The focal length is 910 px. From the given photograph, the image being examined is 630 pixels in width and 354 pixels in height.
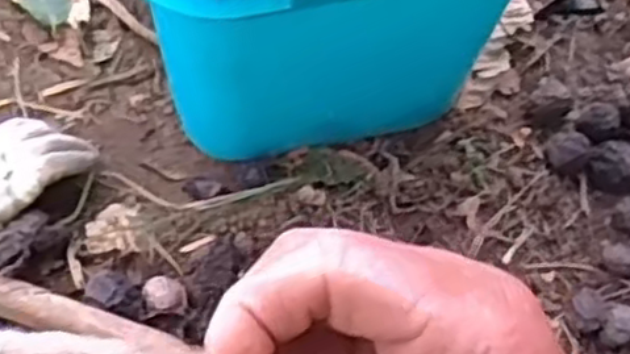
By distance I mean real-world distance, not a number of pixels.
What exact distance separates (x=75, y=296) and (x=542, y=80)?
0.50 m

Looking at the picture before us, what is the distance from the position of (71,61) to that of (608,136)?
1.704 ft

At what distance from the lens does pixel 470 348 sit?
0.662 ft

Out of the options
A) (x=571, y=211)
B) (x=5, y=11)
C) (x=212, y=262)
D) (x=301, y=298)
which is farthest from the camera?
(x=5, y=11)

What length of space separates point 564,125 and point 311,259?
0.71 meters

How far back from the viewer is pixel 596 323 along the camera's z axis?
2.452ft

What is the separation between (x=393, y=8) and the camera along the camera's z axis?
72.8 centimetres

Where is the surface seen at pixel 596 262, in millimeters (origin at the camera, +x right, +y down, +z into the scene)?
(243, 74, 803)

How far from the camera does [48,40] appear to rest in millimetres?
904

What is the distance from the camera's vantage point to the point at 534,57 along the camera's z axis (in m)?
0.92

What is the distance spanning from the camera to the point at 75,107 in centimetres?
87.2

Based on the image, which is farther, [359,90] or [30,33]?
[30,33]

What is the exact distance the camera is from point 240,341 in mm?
204

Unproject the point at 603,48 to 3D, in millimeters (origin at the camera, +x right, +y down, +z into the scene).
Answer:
(296, -133, 960)

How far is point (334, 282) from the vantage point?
202 millimetres

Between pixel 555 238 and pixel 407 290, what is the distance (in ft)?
2.11

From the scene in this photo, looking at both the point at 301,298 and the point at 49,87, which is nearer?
the point at 301,298

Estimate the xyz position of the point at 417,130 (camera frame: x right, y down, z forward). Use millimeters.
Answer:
(96, -43, 866)

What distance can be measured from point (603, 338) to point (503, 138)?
0.21 metres

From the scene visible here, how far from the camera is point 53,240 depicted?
0.76m

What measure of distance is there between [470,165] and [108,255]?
336 millimetres

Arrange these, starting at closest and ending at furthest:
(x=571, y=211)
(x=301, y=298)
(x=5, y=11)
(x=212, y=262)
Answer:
(x=301, y=298)
(x=212, y=262)
(x=571, y=211)
(x=5, y=11)
